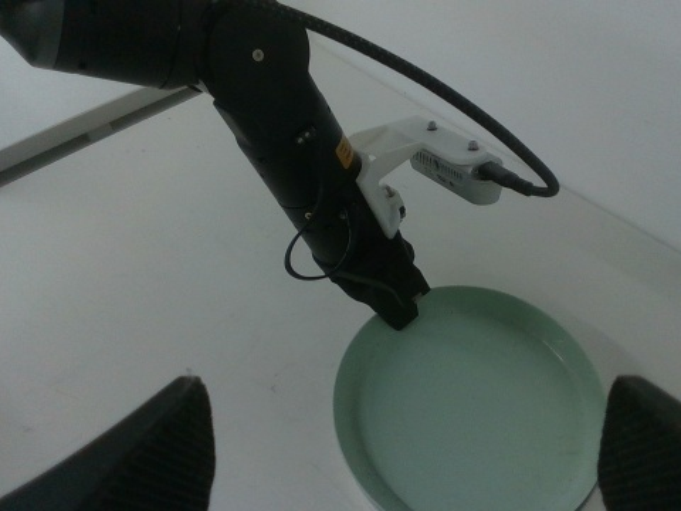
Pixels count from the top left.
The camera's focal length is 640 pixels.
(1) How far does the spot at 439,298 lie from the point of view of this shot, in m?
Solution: 0.532 meters
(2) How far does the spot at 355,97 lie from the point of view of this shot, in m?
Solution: 0.787 meters
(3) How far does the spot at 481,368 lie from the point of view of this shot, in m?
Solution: 0.503 meters
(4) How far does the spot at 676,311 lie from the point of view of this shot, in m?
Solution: 0.550 meters
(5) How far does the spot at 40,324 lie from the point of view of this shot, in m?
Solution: 0.545 meters
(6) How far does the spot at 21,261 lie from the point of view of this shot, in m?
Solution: 0.597 meters
